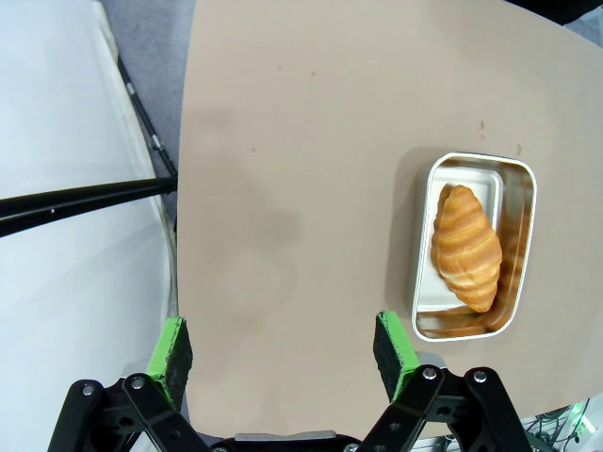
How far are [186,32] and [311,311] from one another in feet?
3.407

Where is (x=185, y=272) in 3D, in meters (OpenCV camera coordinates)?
(-0.121, 0.044, 0.366)

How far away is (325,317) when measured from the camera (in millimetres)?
375

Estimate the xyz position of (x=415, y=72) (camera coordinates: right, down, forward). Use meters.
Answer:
(0.127, -0.169, 0.316)

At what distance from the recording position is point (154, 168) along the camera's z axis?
1079mm

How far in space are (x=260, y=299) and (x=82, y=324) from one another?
560 millimetres

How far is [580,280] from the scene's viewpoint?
14.29 inches

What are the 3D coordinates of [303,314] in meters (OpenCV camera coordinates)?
(0.011, 0.091, 0.375)

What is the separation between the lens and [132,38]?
0.972 meters

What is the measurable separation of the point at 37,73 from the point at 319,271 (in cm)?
84.4

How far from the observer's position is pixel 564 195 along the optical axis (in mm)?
338

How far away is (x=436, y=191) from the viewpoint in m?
0.341

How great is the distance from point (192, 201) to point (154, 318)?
0.783 meters

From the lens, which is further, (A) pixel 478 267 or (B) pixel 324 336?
(B) pixel 324 336

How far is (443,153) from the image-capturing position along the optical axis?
33.4 centimetres

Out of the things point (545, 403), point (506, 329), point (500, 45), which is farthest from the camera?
point (545, 403)

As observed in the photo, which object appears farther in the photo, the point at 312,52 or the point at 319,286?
the point at 319,286

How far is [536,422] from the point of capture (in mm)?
595

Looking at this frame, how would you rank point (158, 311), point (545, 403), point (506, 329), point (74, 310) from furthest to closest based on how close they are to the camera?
point (158, 311)
point (74, 310)
point (545, 403)
point (506, 329)

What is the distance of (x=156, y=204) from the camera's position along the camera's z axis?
1.159 meters

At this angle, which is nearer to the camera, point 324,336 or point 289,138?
point 289,138

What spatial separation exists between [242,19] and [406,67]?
17.9 centimetres

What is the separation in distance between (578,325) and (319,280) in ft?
1.365
